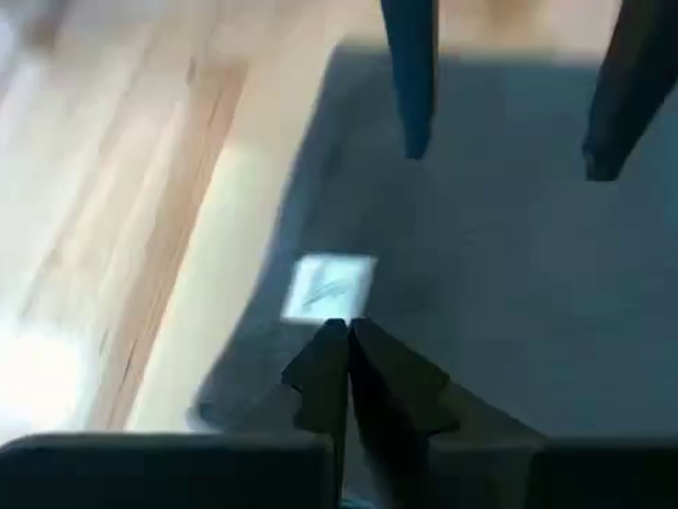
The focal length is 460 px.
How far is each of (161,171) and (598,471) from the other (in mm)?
264

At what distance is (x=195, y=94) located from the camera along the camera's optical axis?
0.922ft

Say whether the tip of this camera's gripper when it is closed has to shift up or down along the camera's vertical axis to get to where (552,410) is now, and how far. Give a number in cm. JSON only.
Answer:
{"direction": "down", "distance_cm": 3.8}

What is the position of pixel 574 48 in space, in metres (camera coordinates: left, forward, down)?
(-0.120, 0.242, -0.105)

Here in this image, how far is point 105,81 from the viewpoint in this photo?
0.303 metres

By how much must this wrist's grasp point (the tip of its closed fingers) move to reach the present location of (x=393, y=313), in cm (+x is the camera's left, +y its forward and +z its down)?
(-2.1, 9.3, 0.5)

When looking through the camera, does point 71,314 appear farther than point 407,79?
Yes

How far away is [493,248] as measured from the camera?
0.206 meters

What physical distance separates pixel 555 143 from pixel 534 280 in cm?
7.0

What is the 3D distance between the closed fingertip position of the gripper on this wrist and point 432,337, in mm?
94

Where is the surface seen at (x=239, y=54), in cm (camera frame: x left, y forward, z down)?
(6.4, 28.8, -12.7)

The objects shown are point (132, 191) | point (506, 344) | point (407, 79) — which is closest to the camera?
point (407, 79)

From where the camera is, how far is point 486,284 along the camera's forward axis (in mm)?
200

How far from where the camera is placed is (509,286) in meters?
0.198

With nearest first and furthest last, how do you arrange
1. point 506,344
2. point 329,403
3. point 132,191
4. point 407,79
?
point 329,403 < point 407,79 < point 506,344 < point 132,191

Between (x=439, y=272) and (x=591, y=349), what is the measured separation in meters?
0.065

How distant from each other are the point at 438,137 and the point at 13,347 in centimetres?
24.9

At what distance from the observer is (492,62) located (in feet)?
0.814

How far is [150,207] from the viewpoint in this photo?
252mm

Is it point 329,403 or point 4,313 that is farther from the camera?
point 4,313

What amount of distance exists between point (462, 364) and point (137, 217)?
18.6cm

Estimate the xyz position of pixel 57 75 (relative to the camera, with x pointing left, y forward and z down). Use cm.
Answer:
(20.5, 31.7, -13.0)

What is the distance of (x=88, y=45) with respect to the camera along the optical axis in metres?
0.323

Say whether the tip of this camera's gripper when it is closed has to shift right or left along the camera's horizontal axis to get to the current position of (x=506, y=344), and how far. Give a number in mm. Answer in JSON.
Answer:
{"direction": "right", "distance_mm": 65}

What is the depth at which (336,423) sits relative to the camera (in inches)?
2.42

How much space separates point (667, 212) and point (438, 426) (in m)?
0.190
